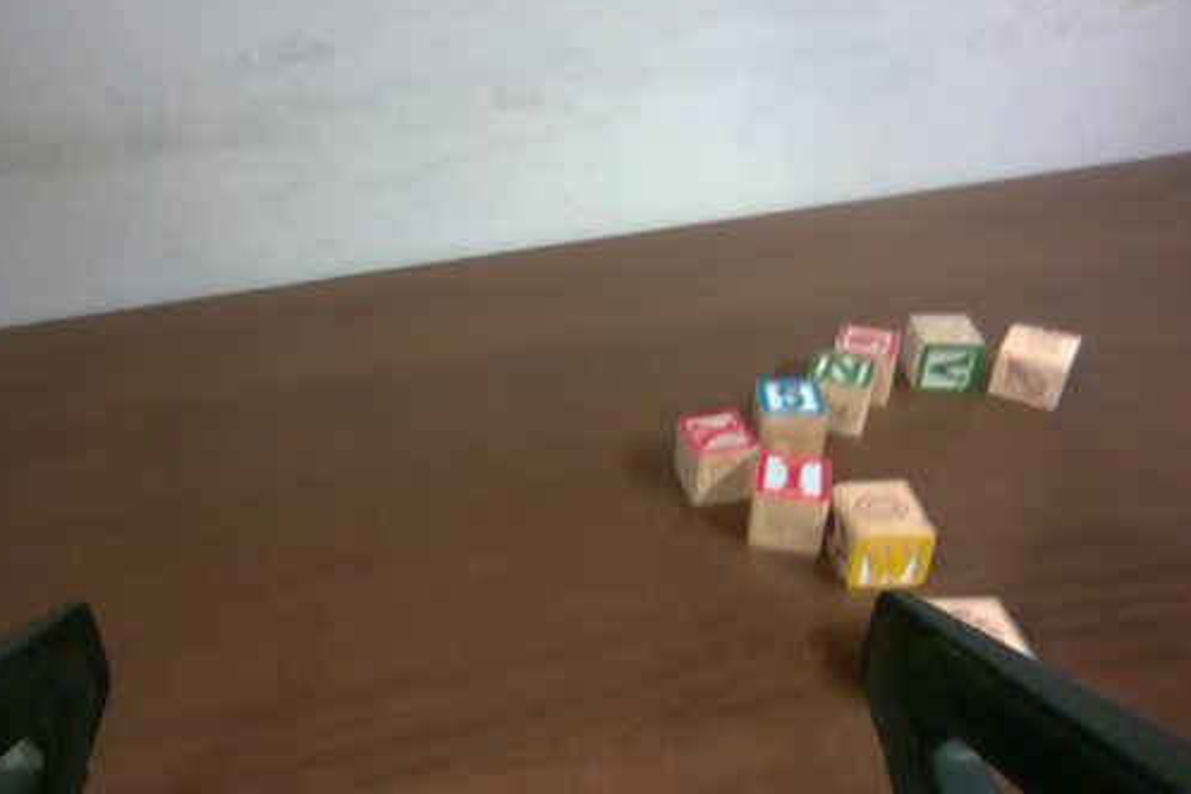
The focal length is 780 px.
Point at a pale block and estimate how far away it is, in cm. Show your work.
Location: (1039, 352)
Edge pixels: (1024, 403), (1044, 329)
Size in pixels = √((1044 − 1024)² + (403 − 329)²) = 77 px
Real size ≈ 4.0 cm
Depth = focal length × real size ÷ size in pixels = 780 × 4.0 ÷ 77 = 40.5 cm
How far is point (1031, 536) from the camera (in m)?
0.328
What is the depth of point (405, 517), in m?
0.381
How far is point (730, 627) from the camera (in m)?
0.307
